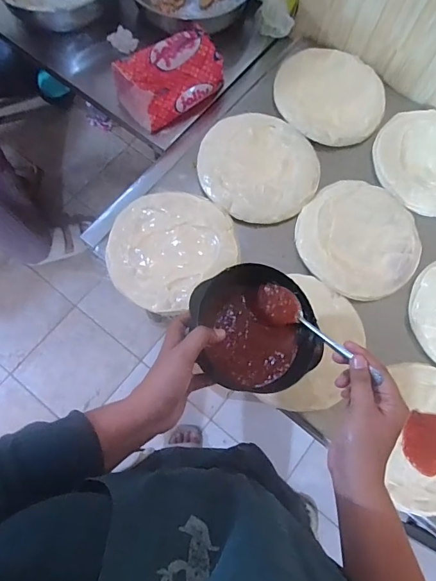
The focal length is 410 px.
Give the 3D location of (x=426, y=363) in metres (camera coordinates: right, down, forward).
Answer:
(0.318, 0.111, 0.622)

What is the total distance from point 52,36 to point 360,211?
0.747 metres

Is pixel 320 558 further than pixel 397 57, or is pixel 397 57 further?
pixel 397 57

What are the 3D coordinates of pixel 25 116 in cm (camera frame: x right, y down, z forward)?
(-81.3, -73.7, 173.1)

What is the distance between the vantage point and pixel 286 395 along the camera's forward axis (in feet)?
1.947

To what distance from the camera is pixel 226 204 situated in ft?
2.209

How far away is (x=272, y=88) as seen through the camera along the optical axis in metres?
0.763

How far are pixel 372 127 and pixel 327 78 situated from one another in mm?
123

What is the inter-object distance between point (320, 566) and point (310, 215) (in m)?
0.511

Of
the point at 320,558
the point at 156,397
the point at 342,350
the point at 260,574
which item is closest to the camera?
the point at 260,574

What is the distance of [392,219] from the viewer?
686mm

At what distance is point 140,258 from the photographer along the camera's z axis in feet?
2.066

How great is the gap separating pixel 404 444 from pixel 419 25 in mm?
667

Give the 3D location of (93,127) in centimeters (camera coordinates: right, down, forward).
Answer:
(-50.8, -66.2, 166.4)

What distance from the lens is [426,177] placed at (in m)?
0.716

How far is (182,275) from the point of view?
2.059 feet

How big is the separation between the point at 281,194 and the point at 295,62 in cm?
27.1

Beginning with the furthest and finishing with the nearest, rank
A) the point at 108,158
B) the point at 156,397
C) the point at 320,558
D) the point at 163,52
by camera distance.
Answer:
the point at 108,158, the point at 163,52, the point at 156,397, the point at 320,558

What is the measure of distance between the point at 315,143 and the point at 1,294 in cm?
120.6

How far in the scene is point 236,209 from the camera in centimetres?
67.2

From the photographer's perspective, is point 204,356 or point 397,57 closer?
point 204,356

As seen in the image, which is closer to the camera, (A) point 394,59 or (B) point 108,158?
(A) point 394,59

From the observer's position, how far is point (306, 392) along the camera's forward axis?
594 millimetres
